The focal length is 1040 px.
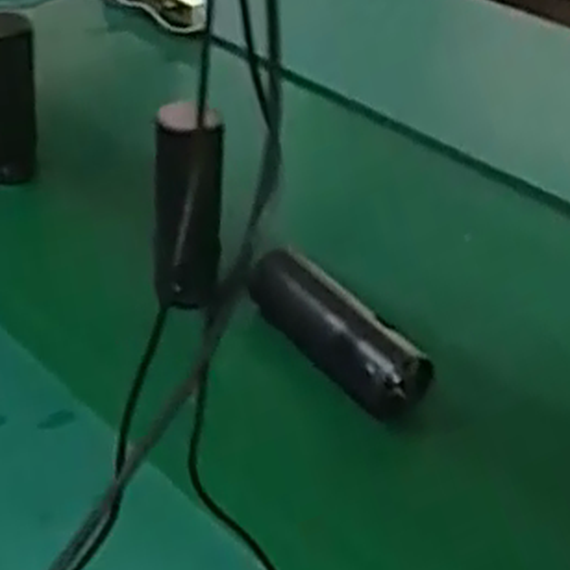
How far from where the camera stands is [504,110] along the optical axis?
1.543m

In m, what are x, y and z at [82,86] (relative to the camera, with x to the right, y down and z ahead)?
(-0.302, -0.296, 1.514)

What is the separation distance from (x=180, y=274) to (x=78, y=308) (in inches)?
30.11

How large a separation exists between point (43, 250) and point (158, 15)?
0.395 m

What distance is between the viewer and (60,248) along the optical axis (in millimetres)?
1533

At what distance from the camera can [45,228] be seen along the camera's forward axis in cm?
151.5

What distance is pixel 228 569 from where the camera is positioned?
665 millimetres

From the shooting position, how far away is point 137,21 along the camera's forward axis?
1439 millimetres

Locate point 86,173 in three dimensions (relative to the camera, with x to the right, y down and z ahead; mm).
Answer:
(-290, -163, 1489)

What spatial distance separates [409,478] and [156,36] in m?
0.840

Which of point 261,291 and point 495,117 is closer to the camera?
point 261,291

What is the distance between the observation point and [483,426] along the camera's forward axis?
2.710ft

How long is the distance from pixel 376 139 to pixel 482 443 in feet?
1.773

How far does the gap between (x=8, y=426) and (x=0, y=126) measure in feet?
1.120

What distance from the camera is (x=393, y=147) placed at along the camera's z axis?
50.44 inches

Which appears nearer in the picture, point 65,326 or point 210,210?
point 210,210

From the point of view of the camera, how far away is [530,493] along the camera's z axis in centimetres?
82.8

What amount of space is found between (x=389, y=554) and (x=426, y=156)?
1.960 feet

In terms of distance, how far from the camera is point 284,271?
827 millimetres

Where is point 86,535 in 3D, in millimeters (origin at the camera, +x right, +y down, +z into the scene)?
(-81, 101, 425)

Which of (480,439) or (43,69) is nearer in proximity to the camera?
(480,439)
